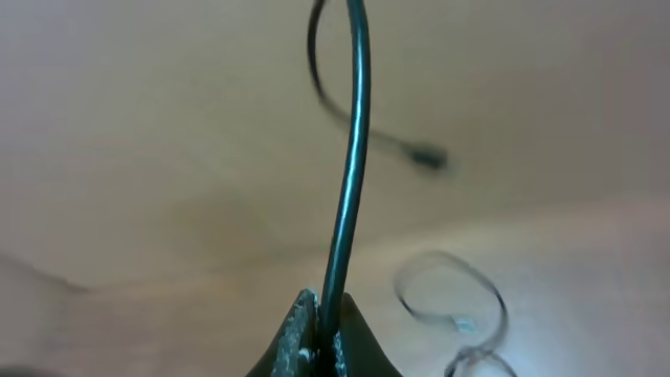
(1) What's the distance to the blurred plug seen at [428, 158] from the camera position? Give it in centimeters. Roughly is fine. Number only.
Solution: 49
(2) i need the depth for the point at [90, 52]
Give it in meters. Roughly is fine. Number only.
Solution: 0.38
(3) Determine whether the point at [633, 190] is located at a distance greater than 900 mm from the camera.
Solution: no
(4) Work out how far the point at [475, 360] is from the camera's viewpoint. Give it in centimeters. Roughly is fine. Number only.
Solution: 49
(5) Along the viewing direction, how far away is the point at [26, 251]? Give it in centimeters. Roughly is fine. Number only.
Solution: 77
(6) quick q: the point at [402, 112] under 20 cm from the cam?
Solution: no
